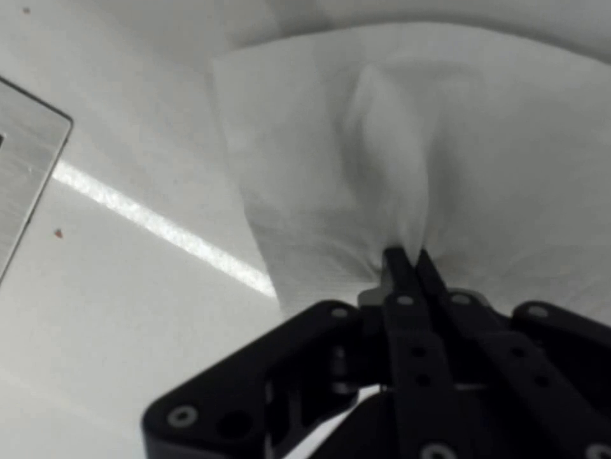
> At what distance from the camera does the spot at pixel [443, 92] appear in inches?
The spot at pixel [443, 92] sits about 6.0 in away.
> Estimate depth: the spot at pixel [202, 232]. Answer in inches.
Its depth is about 6.8 in.
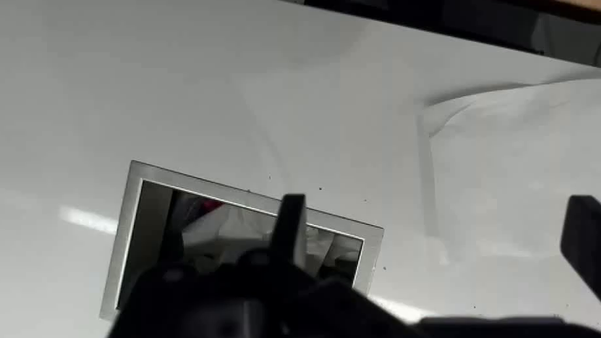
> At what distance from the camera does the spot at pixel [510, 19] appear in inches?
The spot at pixel [510, 19] sits about 39.7 in away.
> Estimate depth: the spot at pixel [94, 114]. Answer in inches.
Its depth is about 22.1 in.
